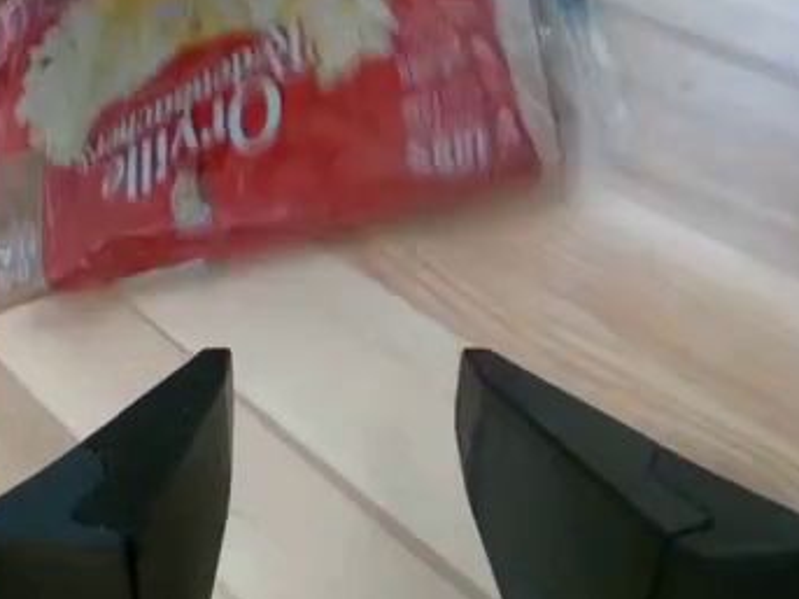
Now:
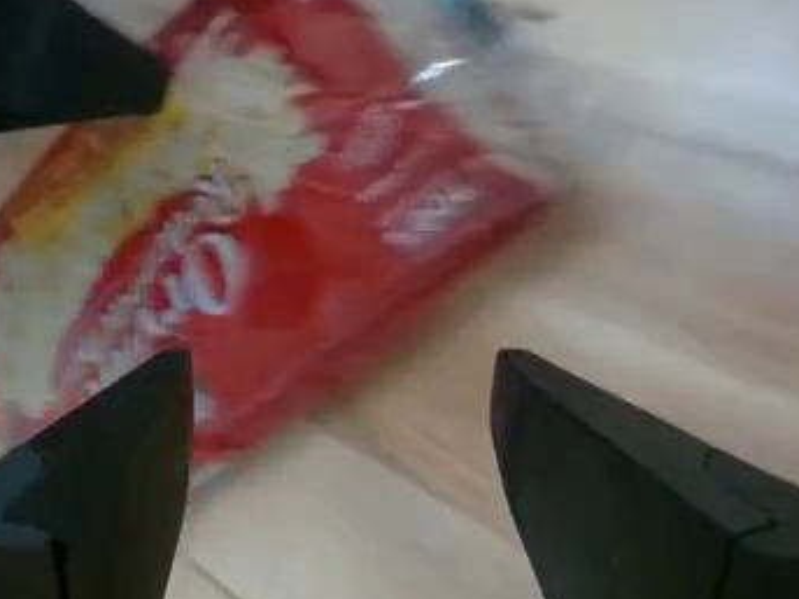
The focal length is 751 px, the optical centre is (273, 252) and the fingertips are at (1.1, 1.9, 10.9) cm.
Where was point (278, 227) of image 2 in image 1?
[327, 100]
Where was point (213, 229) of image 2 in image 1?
[270, 76]
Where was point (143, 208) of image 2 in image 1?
[213, 29]
